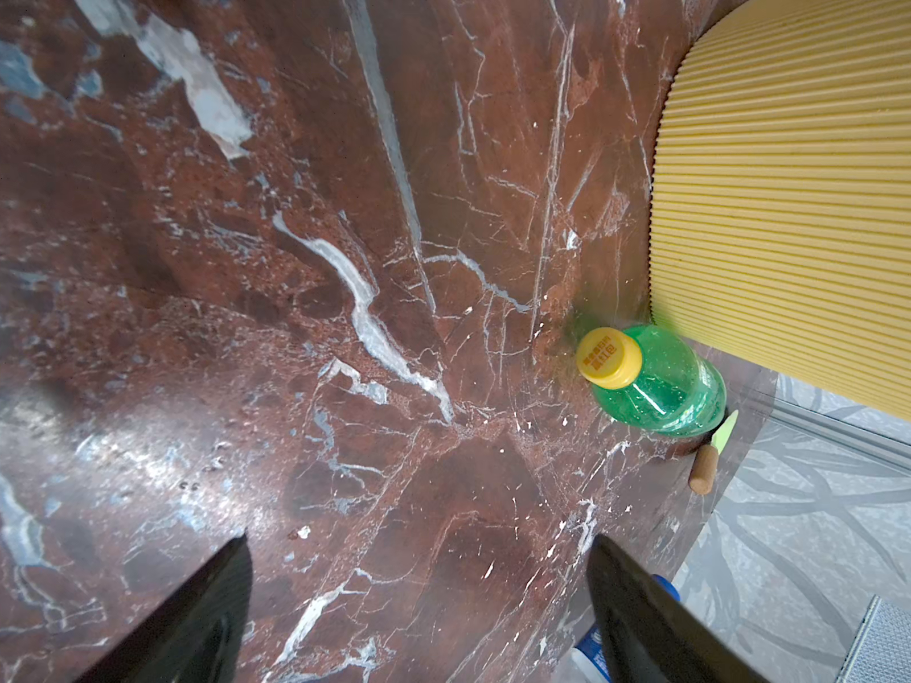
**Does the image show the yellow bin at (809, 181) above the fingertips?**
Yes.

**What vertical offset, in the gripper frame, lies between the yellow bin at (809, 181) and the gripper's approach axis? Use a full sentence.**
The end-effector-frame vertical offset from the gripper line to the yellow bin comes out to 2.7 inches up.

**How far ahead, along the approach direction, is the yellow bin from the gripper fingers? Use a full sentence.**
The forward distance from the fingertips along the gripper's axis to the yellow bin is 5.1 inches.

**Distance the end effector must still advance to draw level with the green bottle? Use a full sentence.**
Depth-wise, along the approach, the green bottle lies in front of the fingers by 5.0 inches.

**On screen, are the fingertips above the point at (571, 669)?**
Yes.

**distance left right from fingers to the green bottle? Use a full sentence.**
The horizontal offset in the image from the tool tip to the green bottle is 5.6 inches to the right.

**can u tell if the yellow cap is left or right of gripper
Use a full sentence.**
Compared with the jaws, the yellow cap is off to the right.

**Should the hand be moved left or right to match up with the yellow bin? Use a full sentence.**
For alignment with the yellow bin, the direction of travel is right.

